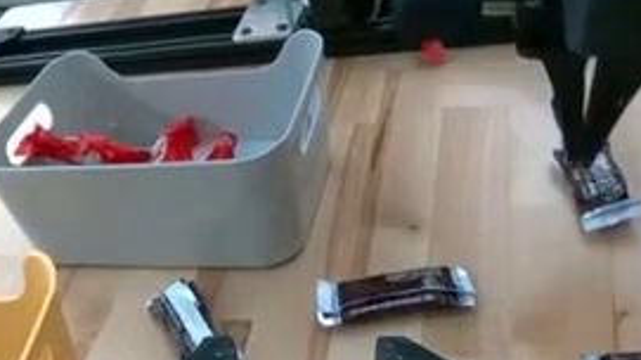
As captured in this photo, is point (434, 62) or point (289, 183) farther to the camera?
point (434, 62)

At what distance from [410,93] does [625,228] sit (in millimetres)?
194

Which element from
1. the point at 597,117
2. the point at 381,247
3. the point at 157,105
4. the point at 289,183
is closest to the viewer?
the point at 597,117

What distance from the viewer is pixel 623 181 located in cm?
42.9

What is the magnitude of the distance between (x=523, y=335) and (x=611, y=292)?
0.164ft

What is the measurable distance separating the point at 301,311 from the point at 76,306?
0.446 ft

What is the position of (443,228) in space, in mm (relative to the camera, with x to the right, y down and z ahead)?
(68, 28, 442)

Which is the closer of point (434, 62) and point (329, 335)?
point (329, 335)

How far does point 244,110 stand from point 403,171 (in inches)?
4.43

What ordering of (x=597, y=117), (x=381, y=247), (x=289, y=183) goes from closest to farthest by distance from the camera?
1. (x=597, y=117)
2. (x=289, y=183)
3. (x=381, y=247)

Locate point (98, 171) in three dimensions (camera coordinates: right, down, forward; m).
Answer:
(-0.119, -0.004, 0.401)

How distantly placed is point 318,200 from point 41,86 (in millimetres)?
201

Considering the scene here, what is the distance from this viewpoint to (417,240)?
43.8 cm

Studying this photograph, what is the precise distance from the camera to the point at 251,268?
1.440 feet

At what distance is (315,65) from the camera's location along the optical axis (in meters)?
0.45

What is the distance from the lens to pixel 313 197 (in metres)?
0.46

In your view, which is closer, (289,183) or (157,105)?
(289,183)

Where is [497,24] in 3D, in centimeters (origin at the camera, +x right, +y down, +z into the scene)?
(8.0, -7.1, 37.0)

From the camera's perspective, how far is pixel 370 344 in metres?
0.38

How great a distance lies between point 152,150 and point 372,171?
14.4 cm

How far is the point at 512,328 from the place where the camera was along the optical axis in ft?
1.24

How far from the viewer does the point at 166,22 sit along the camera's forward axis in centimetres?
69.6

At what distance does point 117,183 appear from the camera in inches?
15.93
